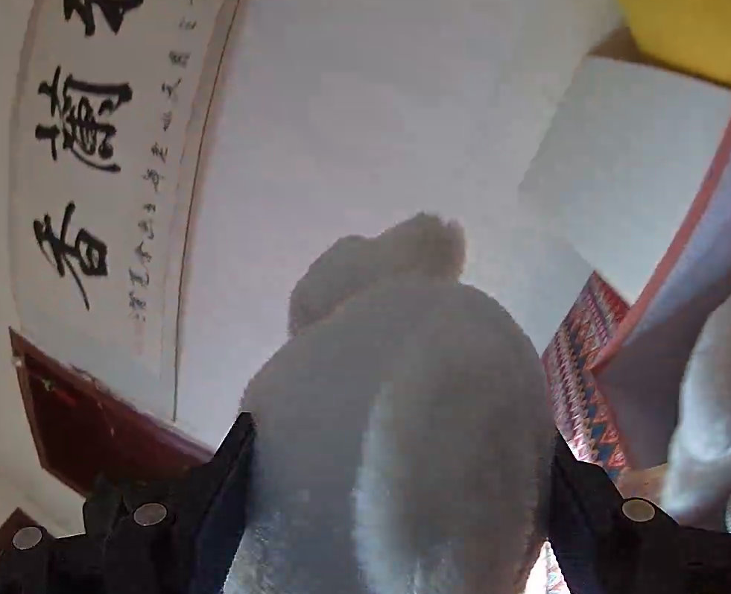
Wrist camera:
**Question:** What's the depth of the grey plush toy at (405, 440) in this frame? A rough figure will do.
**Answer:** 0.09m.

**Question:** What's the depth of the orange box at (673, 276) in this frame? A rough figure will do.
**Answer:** 0.38m.

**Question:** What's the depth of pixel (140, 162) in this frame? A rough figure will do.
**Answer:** 1.04m.

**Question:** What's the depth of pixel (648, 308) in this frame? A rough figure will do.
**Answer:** 0.39m.

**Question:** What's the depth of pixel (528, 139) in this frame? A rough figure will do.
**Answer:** 0.81m.

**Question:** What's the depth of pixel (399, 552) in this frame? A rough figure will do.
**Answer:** 0.08m.

